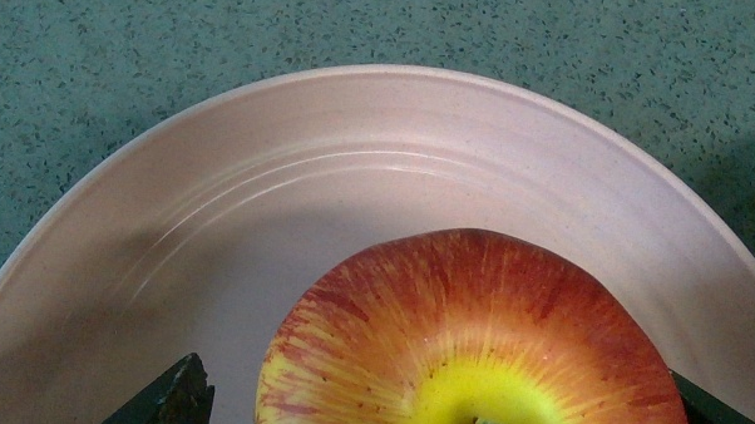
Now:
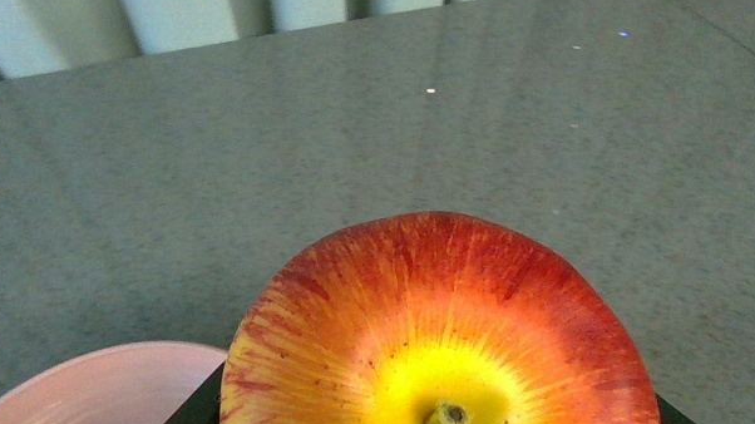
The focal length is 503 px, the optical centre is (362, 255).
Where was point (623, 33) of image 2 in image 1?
out of view
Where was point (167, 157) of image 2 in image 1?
out of view
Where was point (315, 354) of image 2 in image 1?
moved
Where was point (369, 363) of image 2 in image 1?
moved
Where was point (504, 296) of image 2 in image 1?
moved
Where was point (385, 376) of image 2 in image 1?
moved
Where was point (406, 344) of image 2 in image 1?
moved
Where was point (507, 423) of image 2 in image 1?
moved
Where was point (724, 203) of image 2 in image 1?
out of view
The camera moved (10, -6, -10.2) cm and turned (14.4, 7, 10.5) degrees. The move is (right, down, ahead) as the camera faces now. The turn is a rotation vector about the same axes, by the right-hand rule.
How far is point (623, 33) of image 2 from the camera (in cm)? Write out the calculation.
In image 1: out of view, so can't triangulate
Estimated depth ≈ 51.0 cm
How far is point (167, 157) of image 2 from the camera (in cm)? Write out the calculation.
In image 1: out of view, so can't triangulate
Estimated depth ≈ 38.6 cm
